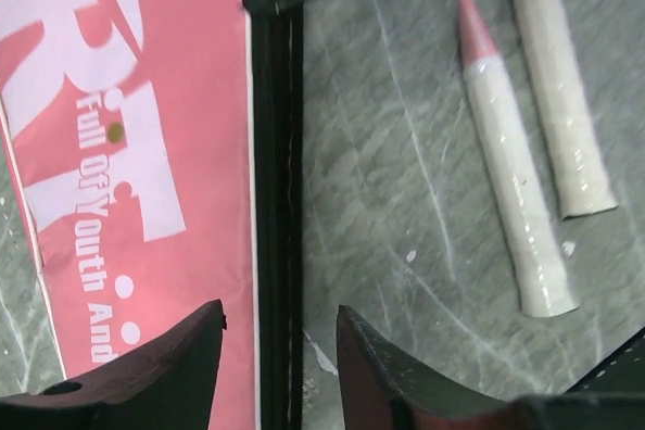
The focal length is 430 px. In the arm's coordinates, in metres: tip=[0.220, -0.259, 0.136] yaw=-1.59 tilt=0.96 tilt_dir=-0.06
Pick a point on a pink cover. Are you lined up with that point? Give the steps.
Pink cover: pixel (119, 95)
Where the gripper would land if lowered vertically: (276, 306)
Error right in the image ≈ -0.090 m
Error up in the image ≈ 0.119 m
Image right, in the arm's axes = (cos(yaw), sin(yaw)) = (cos(-1.59), sin(-1.59)) = (-0.019, -1.000)
Image up, in the arm's axes = (-sin(yaw), cos(yaw)) = (1.000, -0.019)
Move = error right × image right + error up × image up = -0.090 × (-0.019, -1.000) + 0.119 × (1.000, -0.019) = (0.121, 0.088) m
Goal = tip + move = (0.220, -0.259) + (0.121, 0.088) = (0.341, -0.171) m
Distance to move = √(0.121² + 0.088²) = 0.150 m
Lined up (within 0.02 m)? 0.150 ≥ 0.02, so no
